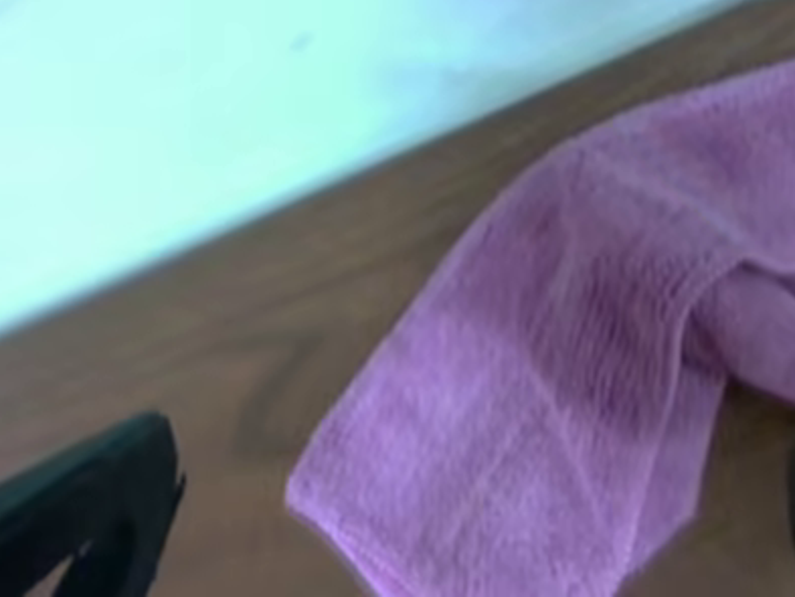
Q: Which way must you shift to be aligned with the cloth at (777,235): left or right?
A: right
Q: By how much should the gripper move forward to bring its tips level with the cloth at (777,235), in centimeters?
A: about 11.3 cm
